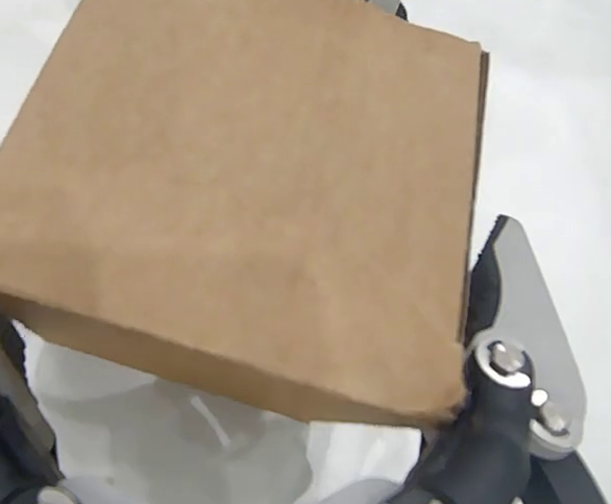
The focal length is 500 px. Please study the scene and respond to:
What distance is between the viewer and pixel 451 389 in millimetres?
85

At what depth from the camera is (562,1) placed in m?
0.247

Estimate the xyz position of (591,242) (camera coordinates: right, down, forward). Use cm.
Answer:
(10.9, -0.4, 20.4)

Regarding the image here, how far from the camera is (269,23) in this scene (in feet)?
0.287

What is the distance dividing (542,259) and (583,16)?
0.139 metres

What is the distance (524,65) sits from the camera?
225 millimetres

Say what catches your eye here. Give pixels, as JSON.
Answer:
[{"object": "carton", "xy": [247, 181]}]

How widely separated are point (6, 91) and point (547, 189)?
8.03 inches

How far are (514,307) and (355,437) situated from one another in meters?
0.075

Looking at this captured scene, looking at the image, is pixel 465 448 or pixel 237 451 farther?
pixel 237 451

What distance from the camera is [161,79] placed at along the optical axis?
79mm

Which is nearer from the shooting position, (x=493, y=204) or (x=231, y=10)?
(x=231, y=10)

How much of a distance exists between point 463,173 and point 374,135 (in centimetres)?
1.7

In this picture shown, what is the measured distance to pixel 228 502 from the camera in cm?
13.8

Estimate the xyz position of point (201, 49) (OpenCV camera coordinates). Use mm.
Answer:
(-18, -35, 82)

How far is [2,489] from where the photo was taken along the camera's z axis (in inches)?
2.47

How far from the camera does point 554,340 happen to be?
95 mm

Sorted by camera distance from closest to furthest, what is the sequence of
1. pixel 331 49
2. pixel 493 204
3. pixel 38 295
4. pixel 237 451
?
pixel 38 295
pixel 331 49
pixel 237 451
pixel 493 204
